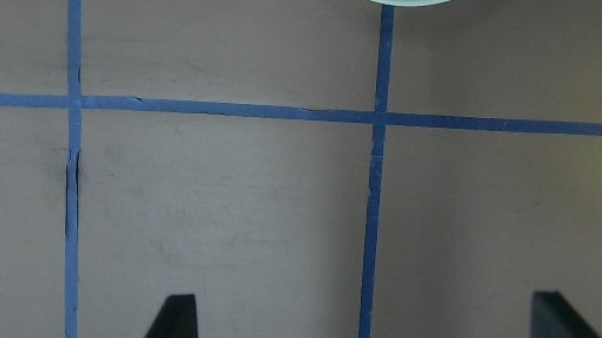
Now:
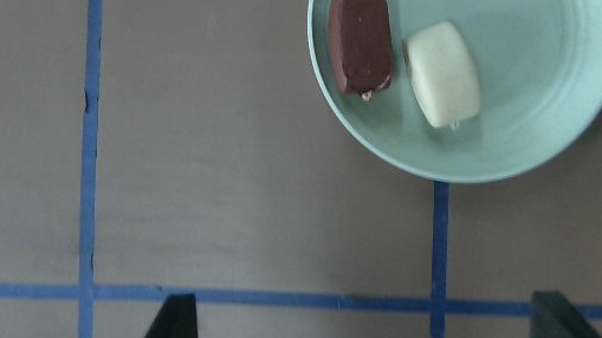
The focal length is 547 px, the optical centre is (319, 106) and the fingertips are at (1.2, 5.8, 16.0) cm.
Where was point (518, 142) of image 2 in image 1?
out of view
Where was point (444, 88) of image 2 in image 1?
out of view
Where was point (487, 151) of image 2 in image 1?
out of view
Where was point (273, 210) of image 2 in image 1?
[240, 34]
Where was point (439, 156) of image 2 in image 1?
out of view
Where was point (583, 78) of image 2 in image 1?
out of view
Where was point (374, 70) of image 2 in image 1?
out of view
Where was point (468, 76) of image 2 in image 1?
out of view
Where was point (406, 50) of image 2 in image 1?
out of view
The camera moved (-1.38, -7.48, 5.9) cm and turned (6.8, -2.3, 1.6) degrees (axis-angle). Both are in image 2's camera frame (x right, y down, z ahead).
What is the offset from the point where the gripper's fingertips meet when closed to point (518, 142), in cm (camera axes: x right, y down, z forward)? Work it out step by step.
In image 1: out of view, so can't triangulate
Depth by eye ~ 35.4 cm
Right of the camera = (x - centre x) * depth / focal length = (518 - 319) * 35.4 / 547 = 12.9 cm
Down from the camera = (y - centre y) * depth / focal length = (142 - 106) * 35.4 / 547 = 2.3 cm
From the fingertips = (right, down, depth) - fingertips = (12.9, 2.3, 35.4) - (1.2, 5.8, 16.0) = (11.7, -3.5, 19.4) cm
If I closed now, would that point be between the fingertips? no
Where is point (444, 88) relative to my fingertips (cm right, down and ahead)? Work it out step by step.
In image 1: out of view, so can't triangulate
Depth by eye ~ 33.7 cm
Right of the camera = (x - centre x) * depth / focal length = (444 - 319) * 33.7 / 547 = 7.7 cm
Down from the camera = (y - centre y) * depth / focal length = (88 - 106) * 33.7 / 547 = -1.1 cm
From the fingertips = (right, down, depth) - fingertips = (7.7, -1.1, 33.7) - (1.2, 5.8, 16.0) = (6.5, -6.9, 17.7) cm
If I closed now, would that point be between the fingertips? no
